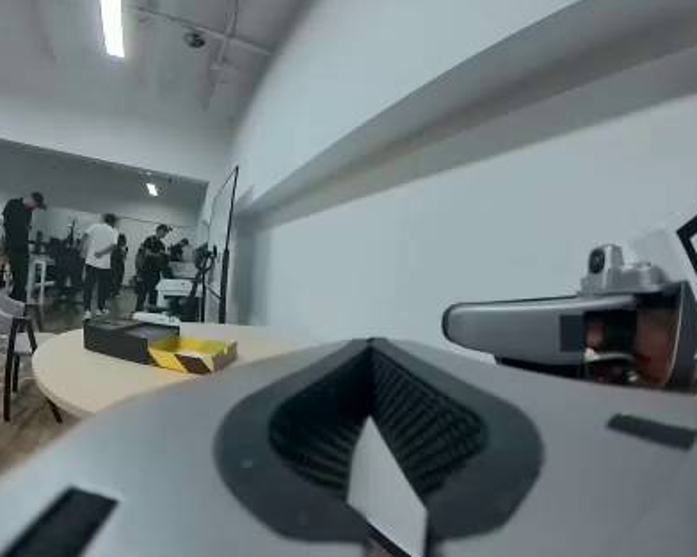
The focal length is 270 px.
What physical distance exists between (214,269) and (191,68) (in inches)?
95.71

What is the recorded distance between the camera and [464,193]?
63.8 centimetres

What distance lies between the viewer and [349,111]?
0.772m

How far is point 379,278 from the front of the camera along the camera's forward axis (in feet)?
2.986

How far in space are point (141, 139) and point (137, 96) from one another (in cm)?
61.7

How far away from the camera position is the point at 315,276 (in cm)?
127.3

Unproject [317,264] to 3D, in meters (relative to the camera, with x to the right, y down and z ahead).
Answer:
(-0.146, -0.064, 1.263)

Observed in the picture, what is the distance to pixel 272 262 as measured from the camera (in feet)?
5.808

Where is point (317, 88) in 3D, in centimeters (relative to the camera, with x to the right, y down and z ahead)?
(-15.6, -84.6, 100.4)

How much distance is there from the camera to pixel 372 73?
67.5 centimetres

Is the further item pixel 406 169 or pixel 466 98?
pixel 406 169

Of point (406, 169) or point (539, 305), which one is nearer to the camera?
point (539, 305)

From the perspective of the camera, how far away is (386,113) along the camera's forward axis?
0.641m

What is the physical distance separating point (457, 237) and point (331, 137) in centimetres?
56.5

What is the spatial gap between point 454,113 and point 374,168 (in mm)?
375

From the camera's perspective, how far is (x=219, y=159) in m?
3.227

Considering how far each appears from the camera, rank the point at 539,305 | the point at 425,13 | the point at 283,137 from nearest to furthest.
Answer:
the point at 539,305 → the point at 425,13 → the point at 283,137

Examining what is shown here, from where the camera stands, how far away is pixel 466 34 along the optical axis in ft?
1.300

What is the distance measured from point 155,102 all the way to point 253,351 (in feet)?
12.163

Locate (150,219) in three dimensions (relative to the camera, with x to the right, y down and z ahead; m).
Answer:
(-3.884, -0.951, 4.543)

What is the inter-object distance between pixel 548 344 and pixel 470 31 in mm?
648

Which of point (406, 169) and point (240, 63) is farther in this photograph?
point (240, 63)

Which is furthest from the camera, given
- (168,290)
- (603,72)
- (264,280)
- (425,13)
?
(168,290)
